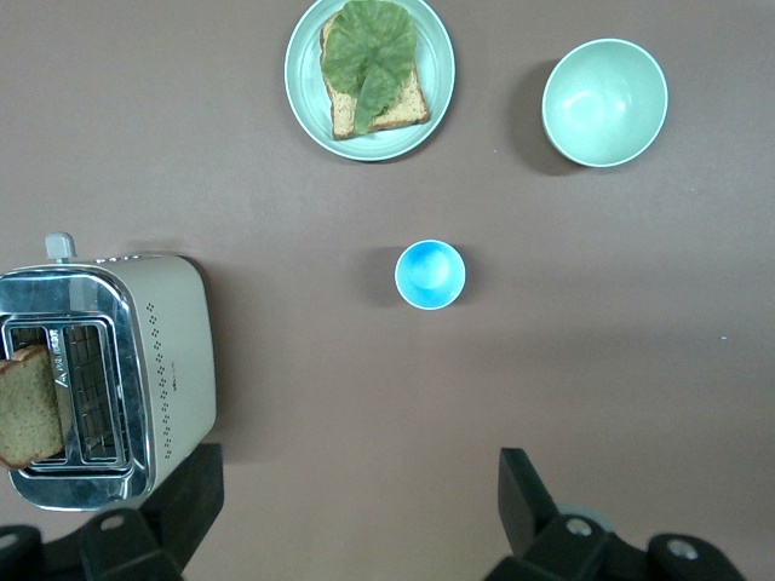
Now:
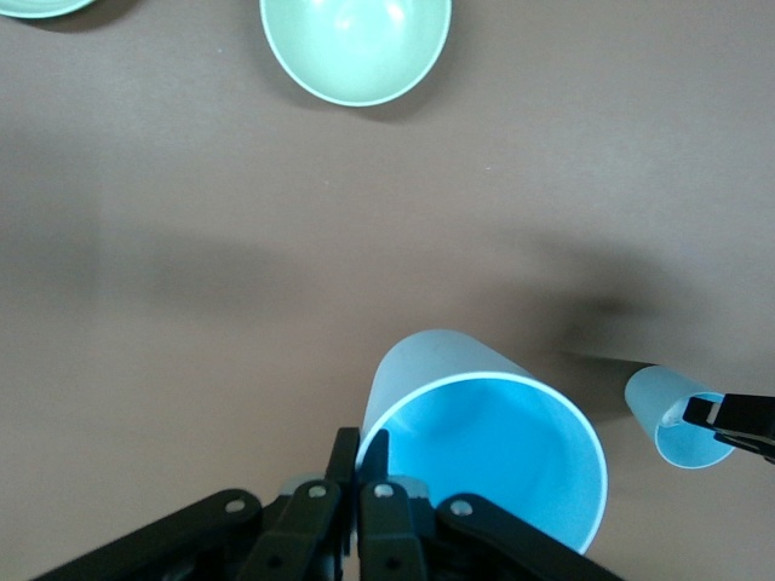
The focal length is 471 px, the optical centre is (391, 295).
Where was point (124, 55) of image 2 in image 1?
[435, 167]
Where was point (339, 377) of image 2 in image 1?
[604, 367]
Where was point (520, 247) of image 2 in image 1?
[729, 242]
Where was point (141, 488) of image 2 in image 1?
[458, 484]
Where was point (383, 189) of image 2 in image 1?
[619, 220]
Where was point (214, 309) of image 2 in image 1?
[507, 330]
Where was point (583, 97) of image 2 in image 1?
[758, 125]
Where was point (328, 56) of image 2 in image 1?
[575, 139]
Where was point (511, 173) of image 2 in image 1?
[713, 190]
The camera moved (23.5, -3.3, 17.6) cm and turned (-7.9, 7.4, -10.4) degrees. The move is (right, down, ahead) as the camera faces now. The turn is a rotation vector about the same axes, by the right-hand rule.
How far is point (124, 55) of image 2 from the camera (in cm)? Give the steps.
In image 1: (435, 167)
Lens distortion: small
With the camera's turn undone = (435, 167) rotated by (7.9, -7.4, 10.4) degrees = (404, 101)
Shift in x = 404 − 124 = 280 px
Pixels from centre = 404 − 391 = 13 px
Depth = (focal length × move right − pixels from centre × move ahead) ÷ shift = (471 × 23.5 − 13 × 17.6) ÷ 280 = (11068.5 − 228.8) ÷ 280 = 10839.7 ÷ 280 = 38.7 cm
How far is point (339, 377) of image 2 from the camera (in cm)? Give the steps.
In image 1: (604, 367)
Lens distortion: small
With the camera's turn undone = (604, 367) rotated by (7.9, -7.4, 10.4) degrees = (522, 330)
Shift in x = 522 − 339 = 183 px
Pixels from centre = 522 − 391 = 131 px
Depth = (focal length × move right − pixels from centre × move ahead) ÷ shift = (471 × 23.5 − 131 × 17.6) ÷ 183 = (11068.5 − 2305.6) ÷ 183 = 8762.9 ÷ 183 = 47.9 cm
